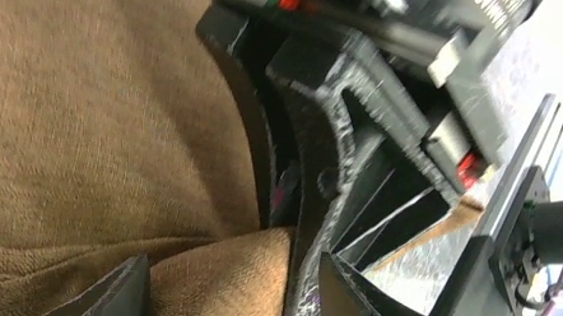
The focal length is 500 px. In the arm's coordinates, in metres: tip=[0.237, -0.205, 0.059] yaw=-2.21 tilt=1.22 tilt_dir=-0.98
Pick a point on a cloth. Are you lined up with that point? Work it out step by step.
Cloth: at (63, 139)
Where the gripper would land if lowered straight down: (192, 272)
Offset right in the image ≈ -0.034 m
Offset up in the image ≈ 0.046 m
Image right, in the arm's axes = (cos(yaw), sin(yaw)) = (cos(-2.21), sin(-2.21)) = (-0.597, -0.803)
Image up, in the arm's axes = (-sin(yaw), cos(yaw)) = (0.803, -0.597)
Move = offset right × image right + offset up × image up = -0.034 × (-0.597, -0.803) + 0.046 × (0.803, -0.597) = (0.057, 0.000) m
Target = tip + move = (0.237, -0.205) + (0.057, 0.000) = (0.294, -0.205) m
Distance to move = √(0.057² + 0.000²) = 0.057 m
Lined up (within 0.02 m)? 0.057 ≥ 0.02, so no
